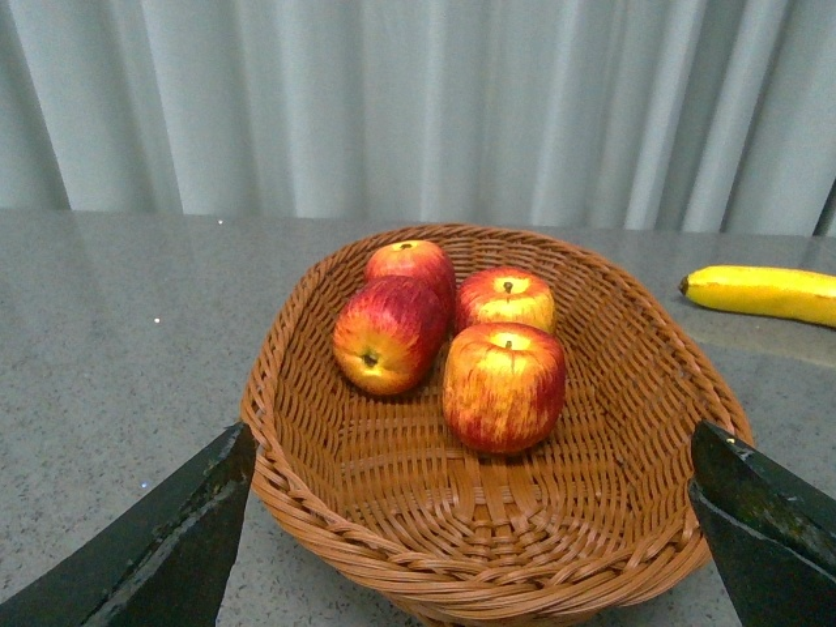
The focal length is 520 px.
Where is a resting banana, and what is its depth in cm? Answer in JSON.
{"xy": [779, 293], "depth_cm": 44.2}
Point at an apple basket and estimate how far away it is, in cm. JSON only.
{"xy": [572, 528], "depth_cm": 24.5}
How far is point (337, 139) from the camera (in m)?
0.634
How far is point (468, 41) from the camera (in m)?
0.572
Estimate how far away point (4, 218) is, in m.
0.647
